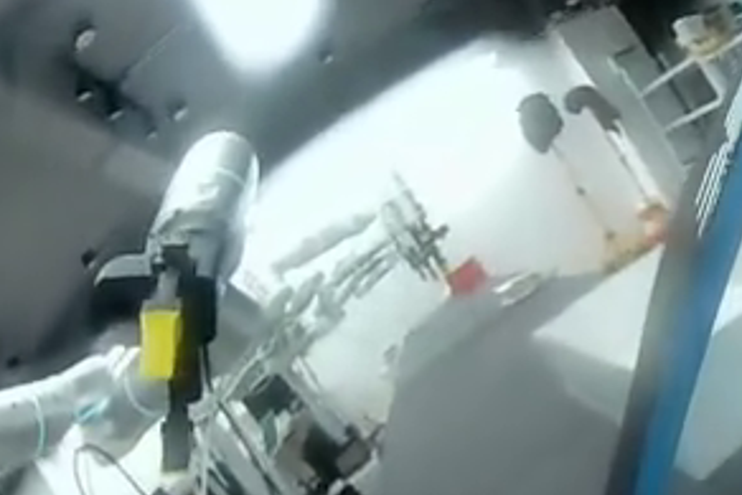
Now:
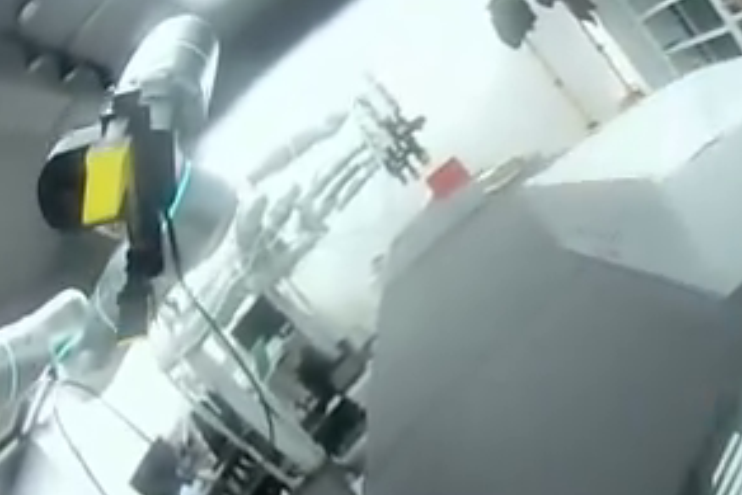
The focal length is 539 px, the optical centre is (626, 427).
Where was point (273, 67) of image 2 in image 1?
[310, 143]
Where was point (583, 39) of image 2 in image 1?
[607, 148]
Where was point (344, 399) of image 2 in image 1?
[347, 486]
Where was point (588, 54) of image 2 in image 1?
[611, 164]
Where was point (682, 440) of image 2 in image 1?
out of view
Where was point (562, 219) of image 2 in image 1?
[568, 370]
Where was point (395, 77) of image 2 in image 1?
[422, 177]
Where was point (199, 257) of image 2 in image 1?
[229, 367]
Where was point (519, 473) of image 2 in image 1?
out of view
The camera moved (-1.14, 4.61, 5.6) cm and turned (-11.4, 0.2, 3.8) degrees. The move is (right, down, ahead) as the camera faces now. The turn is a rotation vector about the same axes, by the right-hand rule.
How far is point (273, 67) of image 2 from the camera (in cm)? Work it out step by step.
Match in image 1: (310, 143)
Lens distortion: too large to triangulate
Depth by eye ≈ 288.7 cm
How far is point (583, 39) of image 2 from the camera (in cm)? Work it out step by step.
Match in image 1: (607, 148)
Lens distortion: too large to triangulate
Depth by eye ≈ 385.2 cm
